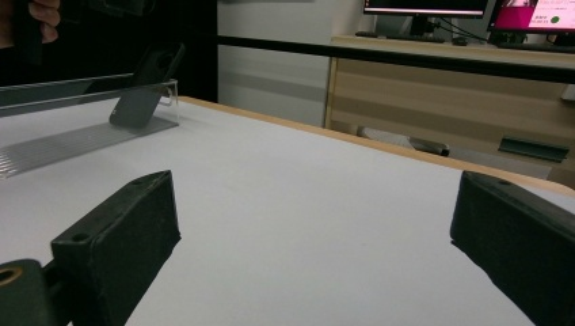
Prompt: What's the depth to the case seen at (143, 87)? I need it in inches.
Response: Depth: 16.4in.

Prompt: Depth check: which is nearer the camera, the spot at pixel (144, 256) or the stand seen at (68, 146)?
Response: The spot at pixel (144, 256) is the nearer one.

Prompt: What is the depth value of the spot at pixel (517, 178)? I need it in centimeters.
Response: 43.0cm, roughly.

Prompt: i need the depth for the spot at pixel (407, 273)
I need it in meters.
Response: It's roughly 0.225m from the lens.

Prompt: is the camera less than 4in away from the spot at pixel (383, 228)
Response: No

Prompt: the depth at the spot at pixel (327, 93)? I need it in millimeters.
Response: The camera is 1551mm from the spot at pixel (327, 93).

